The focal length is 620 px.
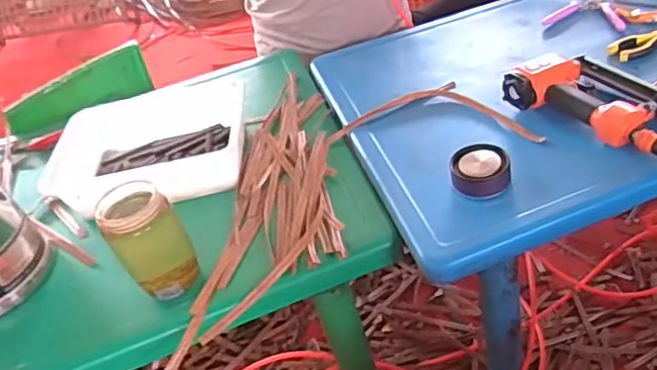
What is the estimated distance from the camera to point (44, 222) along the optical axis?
3.185 ft

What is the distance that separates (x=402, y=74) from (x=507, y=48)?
18.8 centimetres

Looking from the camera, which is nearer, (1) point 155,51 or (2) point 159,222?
(2) point 159,222

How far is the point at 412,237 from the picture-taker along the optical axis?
2.441 ft

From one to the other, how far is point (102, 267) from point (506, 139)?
0.565 metres

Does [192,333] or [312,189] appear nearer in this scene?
[192,333]

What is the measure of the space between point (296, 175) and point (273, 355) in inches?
20.30

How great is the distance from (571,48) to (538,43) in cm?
6.3

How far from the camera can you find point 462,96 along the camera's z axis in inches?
36.39

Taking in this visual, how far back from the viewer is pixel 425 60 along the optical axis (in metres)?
1.068

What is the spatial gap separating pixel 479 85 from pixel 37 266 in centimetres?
66.9

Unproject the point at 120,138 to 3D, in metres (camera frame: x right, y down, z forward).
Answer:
(-0.324, -0.075, 1.053)

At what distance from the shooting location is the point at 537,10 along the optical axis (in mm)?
1128

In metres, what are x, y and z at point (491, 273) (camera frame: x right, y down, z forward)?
(0.224, 0.120, 0.818)

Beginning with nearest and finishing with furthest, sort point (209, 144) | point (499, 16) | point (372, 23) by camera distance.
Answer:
point (209, 144)
point (499, 16)
point (372, 23)

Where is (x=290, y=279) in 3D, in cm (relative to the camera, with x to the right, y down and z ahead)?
(-4.0, 11.2, 75.8)

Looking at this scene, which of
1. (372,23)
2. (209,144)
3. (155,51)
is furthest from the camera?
(155,51)

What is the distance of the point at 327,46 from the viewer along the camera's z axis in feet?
4.448

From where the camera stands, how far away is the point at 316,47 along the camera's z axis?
1.360 metres

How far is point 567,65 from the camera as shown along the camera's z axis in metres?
0.882

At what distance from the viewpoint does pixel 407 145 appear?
0.882m

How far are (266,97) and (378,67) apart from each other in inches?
8.18

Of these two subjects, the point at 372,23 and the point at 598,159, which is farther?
the point at 372,23
